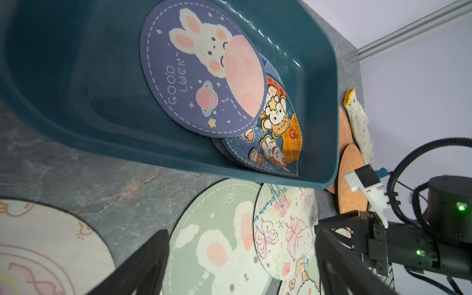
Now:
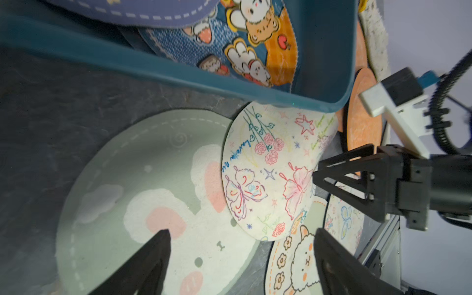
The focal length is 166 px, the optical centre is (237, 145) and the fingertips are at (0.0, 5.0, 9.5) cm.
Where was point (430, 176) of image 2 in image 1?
[385, 237]
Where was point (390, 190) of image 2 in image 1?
[364, 244]
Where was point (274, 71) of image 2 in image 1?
[287, 152]
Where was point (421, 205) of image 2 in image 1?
[383, 257]
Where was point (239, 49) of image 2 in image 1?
[267, 141]
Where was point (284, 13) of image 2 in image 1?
[294, 116]
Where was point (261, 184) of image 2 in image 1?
[276, 231]
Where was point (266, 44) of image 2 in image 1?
[282, 136]
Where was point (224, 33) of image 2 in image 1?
[260, 133]
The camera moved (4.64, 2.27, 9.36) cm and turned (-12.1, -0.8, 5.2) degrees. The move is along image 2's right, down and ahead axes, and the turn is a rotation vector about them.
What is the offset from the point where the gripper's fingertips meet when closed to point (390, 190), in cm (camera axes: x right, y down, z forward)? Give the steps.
In image 1: (364, 244)
Lens distortion: small
Without the rotation = (364, 244) rotated by (12.1, 0.8, -5.2) degrees = (363, 191)
Parallax in x = 363 - 390 = -27 px
Pixels from centre = 363 - 237 = 126 px
Depth = (focal length × move right - pixels from centre × move ahead) / parallax = (166 × 4.64 - 126 × 9.36) / (-27) = (770.24 - 1179.36) / (-27) = -409.12 / (-27) = 15.2 cm
Right of the camera ≈ 14.1 cm
Down from the camera ≈ 3.9 cm
From the fingertips = (right, down, depth) - fingertips = (14.1, 3.9, 15.2) - (0.0, 5.0, 9.5) = (14.1, -1.1, 5.7) cm
Between the fingers? no
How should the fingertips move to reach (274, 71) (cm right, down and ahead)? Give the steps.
In image 1: (287, 152)
Lens distortion: small, but non-square pixels can throw off triangulation
Estimated depth ≈ 18.8 cm
Right of the camera ≈ 4.2 cm
Down from the camera ≈ -7.9 cm
From the fingertips = (right, down, depth) - fingertips = (4.2, -7.9, 18.8) - (0.0, 5.0, 9.5) = (4.2, -12.9, 9.3) cm
Between the fingers? no
